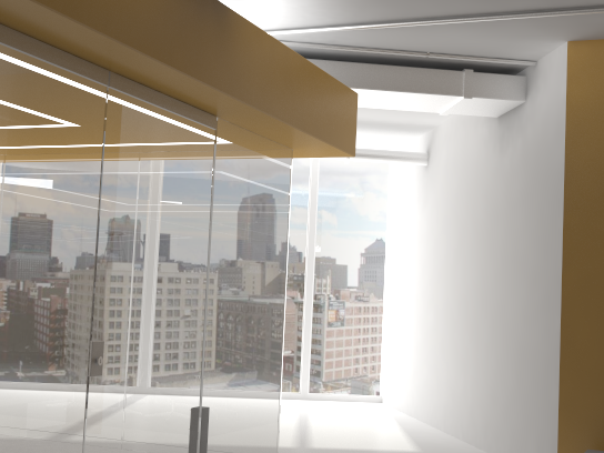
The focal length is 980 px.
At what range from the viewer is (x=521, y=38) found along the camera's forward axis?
33.3 feet

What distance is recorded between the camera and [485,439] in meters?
12.0

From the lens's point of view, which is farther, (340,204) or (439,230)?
(340,204)

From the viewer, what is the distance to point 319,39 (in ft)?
34.5

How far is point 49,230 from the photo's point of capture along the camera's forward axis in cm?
653

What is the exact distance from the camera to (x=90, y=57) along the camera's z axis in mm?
6777

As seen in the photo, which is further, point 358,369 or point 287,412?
point 358,369

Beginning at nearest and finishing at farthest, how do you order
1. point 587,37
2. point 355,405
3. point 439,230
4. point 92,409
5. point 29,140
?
point 29,140 → point 92,409 → point 587,37 → point 439,230 → point 355,405

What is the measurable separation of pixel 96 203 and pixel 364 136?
9625 mm

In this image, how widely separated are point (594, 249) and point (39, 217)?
5.80m

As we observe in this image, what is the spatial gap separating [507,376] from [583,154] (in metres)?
2.84

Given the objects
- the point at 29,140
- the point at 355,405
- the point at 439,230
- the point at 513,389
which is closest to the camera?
the point at 29,140

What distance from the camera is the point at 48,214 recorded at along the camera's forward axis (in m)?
6.52

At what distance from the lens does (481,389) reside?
12284 mm

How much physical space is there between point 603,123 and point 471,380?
13.7 ft

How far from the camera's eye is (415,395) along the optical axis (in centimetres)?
1542

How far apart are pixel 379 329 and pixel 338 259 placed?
1.47 metres

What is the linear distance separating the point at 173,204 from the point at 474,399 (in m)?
6.00

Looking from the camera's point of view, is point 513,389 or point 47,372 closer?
point 47,372

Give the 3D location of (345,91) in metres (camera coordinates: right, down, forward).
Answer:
(0.46, -1.42, 10.35)

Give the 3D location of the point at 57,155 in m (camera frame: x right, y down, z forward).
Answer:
(-1.65, -0.47, 6.60)

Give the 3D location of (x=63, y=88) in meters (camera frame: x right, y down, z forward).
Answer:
(-1.62, -0.94, 6.66)

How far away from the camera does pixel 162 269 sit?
7902mm
